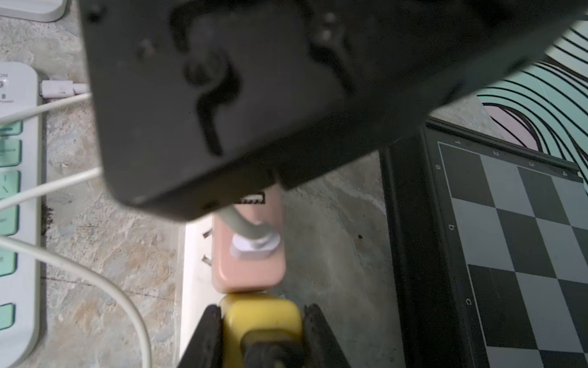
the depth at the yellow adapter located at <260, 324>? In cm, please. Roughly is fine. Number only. 8
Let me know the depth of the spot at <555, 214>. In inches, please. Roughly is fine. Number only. 10
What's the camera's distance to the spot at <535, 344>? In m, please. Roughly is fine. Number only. 0.19
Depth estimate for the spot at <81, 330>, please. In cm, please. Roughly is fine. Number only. 13
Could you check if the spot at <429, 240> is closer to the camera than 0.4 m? yes
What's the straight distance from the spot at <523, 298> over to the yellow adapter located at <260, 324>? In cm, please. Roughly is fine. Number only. 19
